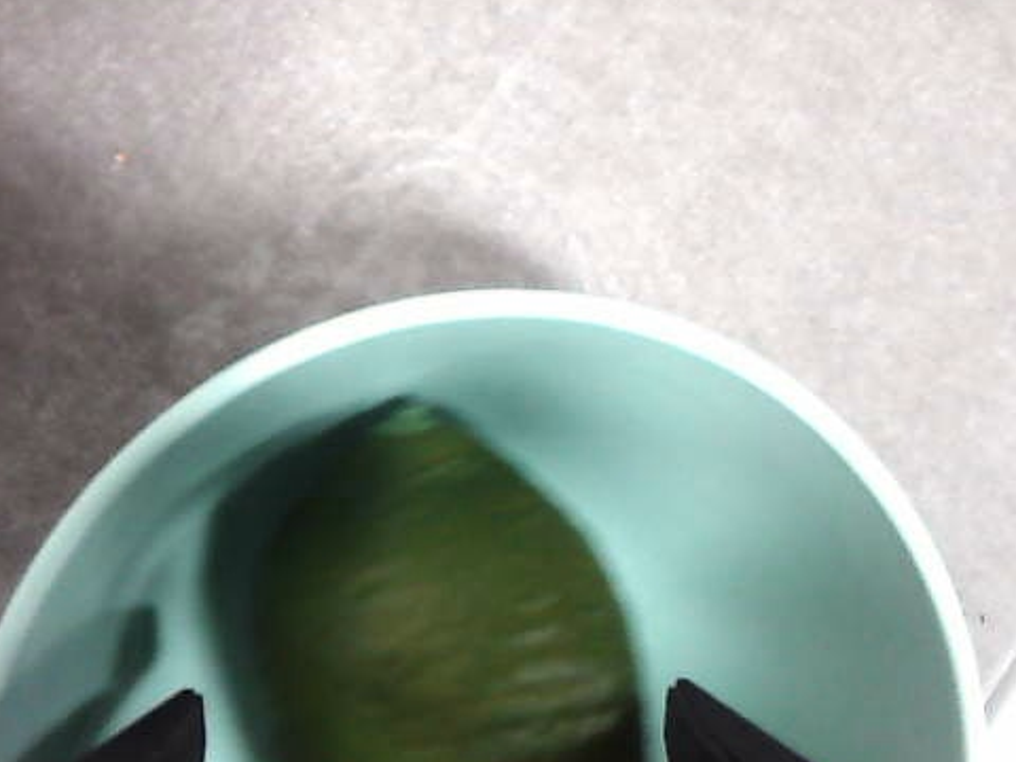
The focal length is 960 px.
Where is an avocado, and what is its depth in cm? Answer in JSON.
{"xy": [449, 669], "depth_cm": 11.6}
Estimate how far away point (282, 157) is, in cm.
16.0
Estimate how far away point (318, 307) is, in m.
0.161
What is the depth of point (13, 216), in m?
0.152
